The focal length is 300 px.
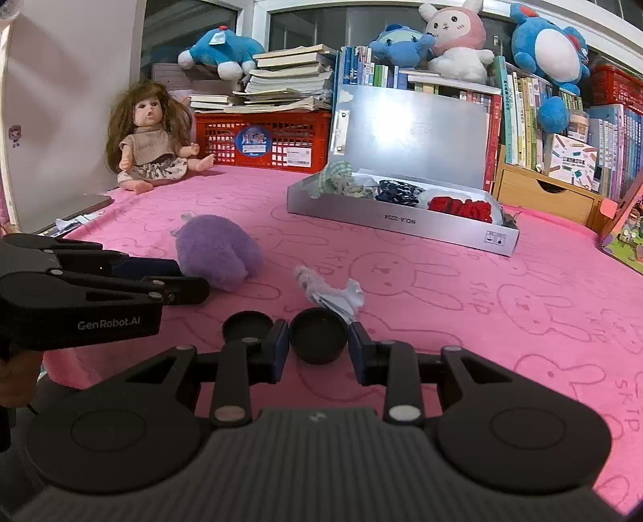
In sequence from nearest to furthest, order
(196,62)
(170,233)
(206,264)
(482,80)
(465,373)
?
(465,373)
(206,264)
(170,233)
(482,80)
(196,62)

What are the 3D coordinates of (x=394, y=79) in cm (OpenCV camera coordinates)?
(16.3, -37.7, 54.7)

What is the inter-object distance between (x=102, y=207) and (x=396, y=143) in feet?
1.855

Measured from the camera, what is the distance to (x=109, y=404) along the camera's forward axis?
0.049m

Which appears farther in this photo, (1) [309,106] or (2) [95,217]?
(1) [309,106]

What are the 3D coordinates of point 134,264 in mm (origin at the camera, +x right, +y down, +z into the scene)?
(-131, 6, 185)

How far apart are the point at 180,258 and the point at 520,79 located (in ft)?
2.380

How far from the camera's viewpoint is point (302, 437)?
0.049 meters

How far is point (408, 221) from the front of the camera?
0.345 metres

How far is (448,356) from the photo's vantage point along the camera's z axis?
7.9 cm

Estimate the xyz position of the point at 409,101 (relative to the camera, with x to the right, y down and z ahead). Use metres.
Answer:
(0.190, -0.320, 0.543)

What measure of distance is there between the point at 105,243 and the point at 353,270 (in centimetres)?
28.7

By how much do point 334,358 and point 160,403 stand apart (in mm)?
104

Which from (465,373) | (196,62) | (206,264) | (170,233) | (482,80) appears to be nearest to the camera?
(465,373)

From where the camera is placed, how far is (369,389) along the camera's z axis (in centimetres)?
15.3

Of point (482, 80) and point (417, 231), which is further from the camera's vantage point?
point (482, 80)

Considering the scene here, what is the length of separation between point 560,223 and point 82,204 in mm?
919

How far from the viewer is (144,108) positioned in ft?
1.570

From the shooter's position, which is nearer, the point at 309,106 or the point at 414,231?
the point at 414,231

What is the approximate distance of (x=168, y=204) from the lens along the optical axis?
0.416m

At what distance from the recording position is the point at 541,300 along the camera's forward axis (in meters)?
0.233

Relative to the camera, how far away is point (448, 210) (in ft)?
1.124

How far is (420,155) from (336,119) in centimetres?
18.6
